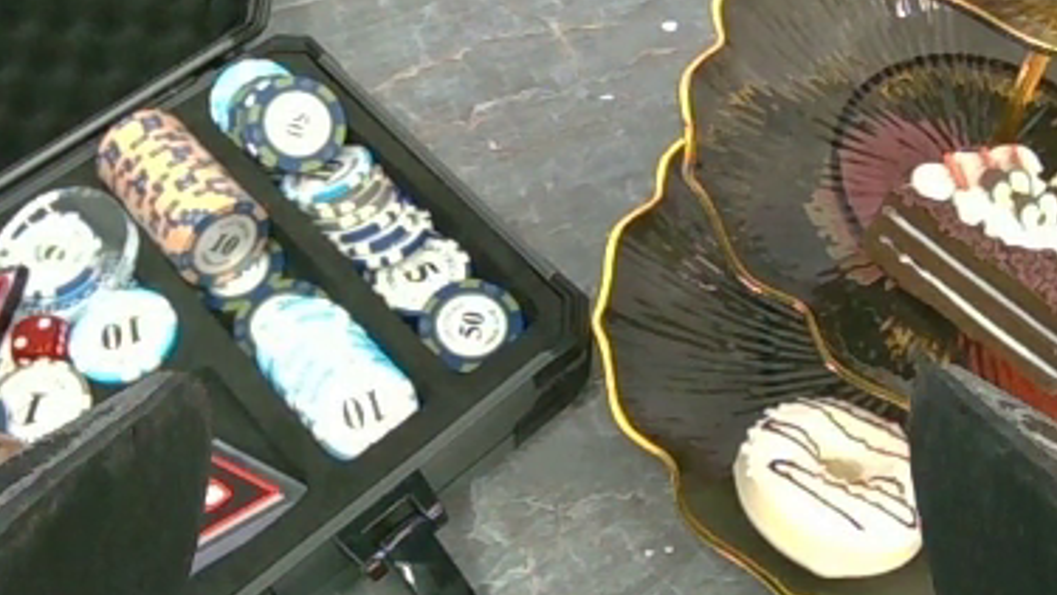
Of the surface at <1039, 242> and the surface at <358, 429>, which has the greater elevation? the surface at <1039, 242>
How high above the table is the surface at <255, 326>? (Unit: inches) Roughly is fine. about 2 inches
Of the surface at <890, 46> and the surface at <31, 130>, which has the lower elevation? the surface at <31, 130>
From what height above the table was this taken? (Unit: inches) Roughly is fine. about 17 inches
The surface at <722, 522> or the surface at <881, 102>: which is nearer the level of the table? the surface at <722, 522>
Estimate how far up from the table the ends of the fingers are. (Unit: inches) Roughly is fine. about 12 inches
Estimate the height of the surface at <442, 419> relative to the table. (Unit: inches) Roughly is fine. about 2 inches
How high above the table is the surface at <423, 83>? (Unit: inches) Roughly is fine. about 0 inches
